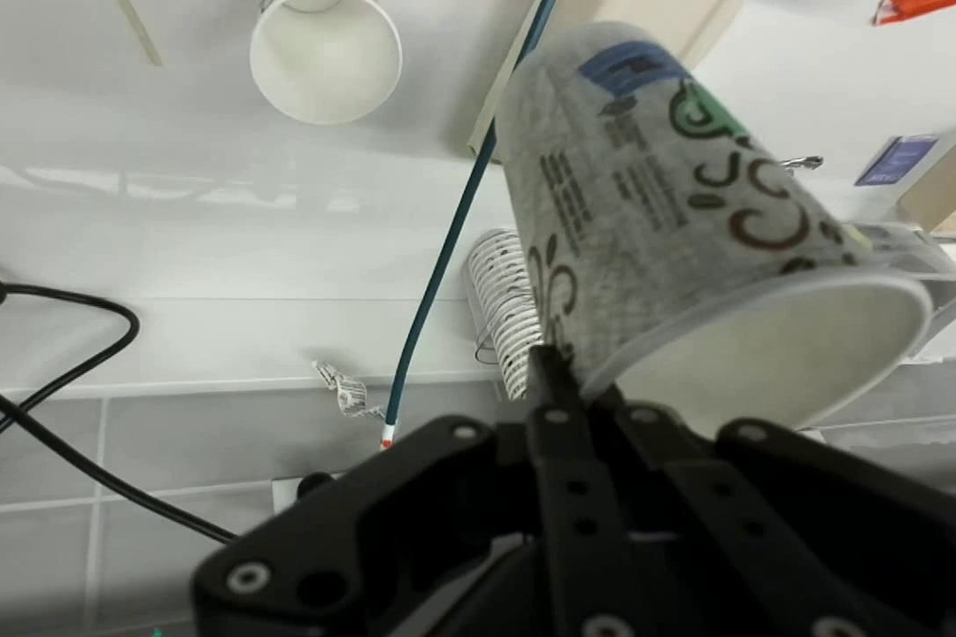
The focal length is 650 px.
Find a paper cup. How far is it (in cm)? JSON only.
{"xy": [718, 306], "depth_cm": 12.8}
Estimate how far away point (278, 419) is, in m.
0.645
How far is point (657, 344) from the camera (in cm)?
13.1
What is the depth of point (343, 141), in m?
0.553
